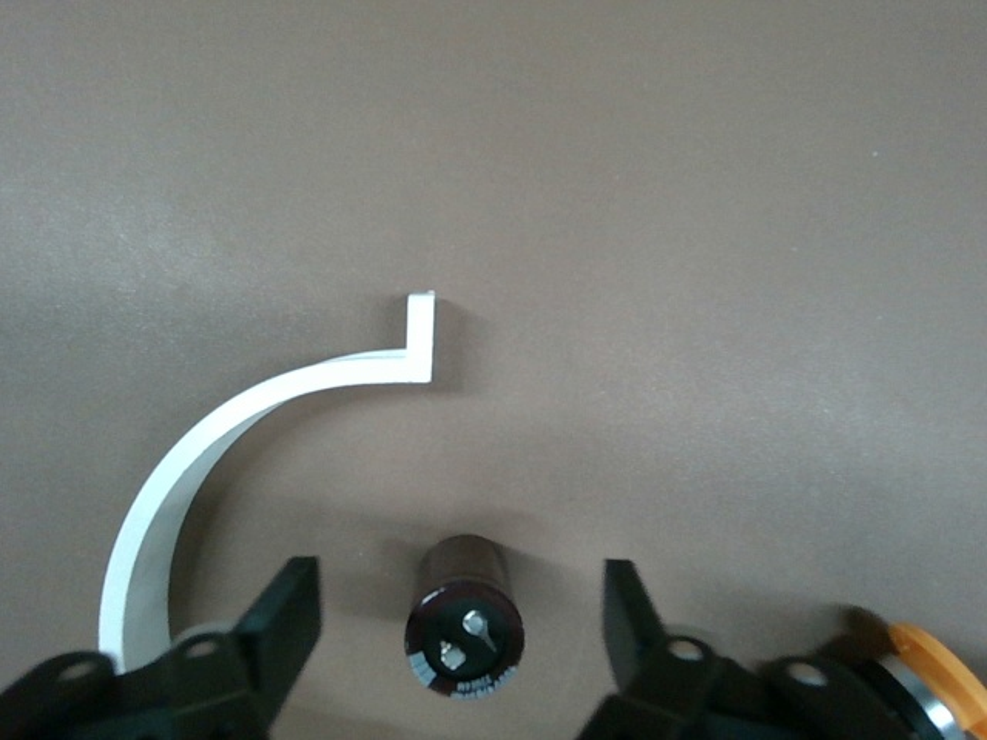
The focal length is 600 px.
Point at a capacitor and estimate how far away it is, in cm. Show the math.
Location: (464, 632)
Opposite edges: (409, 616), (520, 616)
Size in the image = 520 - 409 = 111 px
Real size ~ 2.8 cm
Distance = focal length * real size / size in the image = 600 * 2.8 / 111 = 15.1 cm
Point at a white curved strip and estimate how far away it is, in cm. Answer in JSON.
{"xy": [134, 635], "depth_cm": 16.9}
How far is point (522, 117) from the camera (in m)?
0.195
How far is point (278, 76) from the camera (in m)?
0.191
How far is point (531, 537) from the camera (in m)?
0.195
